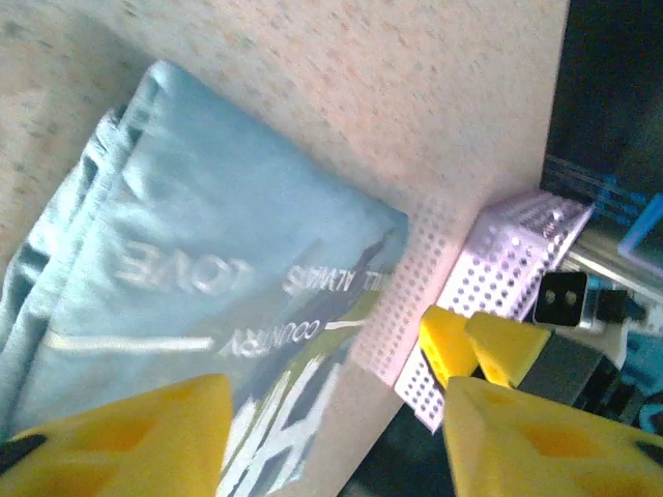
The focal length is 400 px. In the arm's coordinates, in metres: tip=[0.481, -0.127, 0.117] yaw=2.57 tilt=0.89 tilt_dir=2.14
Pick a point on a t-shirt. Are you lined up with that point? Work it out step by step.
T-shirt: at (208, 260)
Where the gripper would land if lowered vertically: (178, 257)
Gap right in the picture ≈ 0.008 m
Gap up in the picture ≈ -0.008 m
Picture right, in the arm's axes = (cos(yaw), sin(yaw)) = (cos(2.57), sin(2.57)) = (-0.841, 0.541)
Picture up, in the arm's axes = (-sin(yaw), cos(yaw)) = (-0.541, -0.841)
Move = gap right × picture right + gap up × picture up = 0.008 × (-0.841, 0.541) + (-0.008) × (-0.541, -0.841) = (-0.002, 0.011) m
Target = tip + move = (0.481, -0.127) + (-0.002, 0.011) = (0.479, -0.116) m
Distance to move = √((-0.002)² + 0.011²) = 0.011 m
Lined up (within 0.02 m)? 0.011 < 0.02, so yes
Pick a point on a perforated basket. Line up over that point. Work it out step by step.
Perforated basket: at (497, 250)
Where the gripper would land if lowered vertically: (178, 257)
Gap right in the picture ≈ 0.328 m
Gap up in the picture ≈ -0.240 m
Picture right, in the arm's axes = (cos(yaw), sin(yaw)) = (cos(2.57), sin(2.57)) = (-0.841, 0.541)
Picture up, in the arm's axes = (-sin(yaw), cos(yaw)) = (-0.541, -0.841)
Move = gap right × picture right + gap up × picture up = 0.328 × (-0.841, 0.541) + (-0.240) × (-0.541, -0.841) = (-0.146, 0.379) m
Target = tip + move = (0.481, -0.127) + (-0.146, 0.379) = (0.335, 0.252) m
Distance to move = √((-0.146)² + 0.379²) = 0.406 m
Already lined up (within 0.02 m)? 0.406 ≥ 0.02, so no
